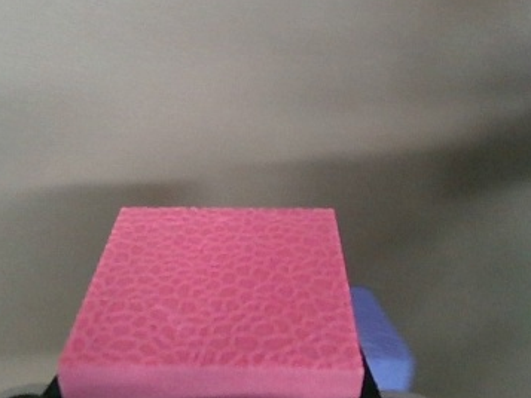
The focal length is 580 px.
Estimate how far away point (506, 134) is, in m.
0.277
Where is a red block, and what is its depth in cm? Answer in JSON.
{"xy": [213, 366], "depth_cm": 11.6}
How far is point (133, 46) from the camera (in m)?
0.239
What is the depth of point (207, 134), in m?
0.254
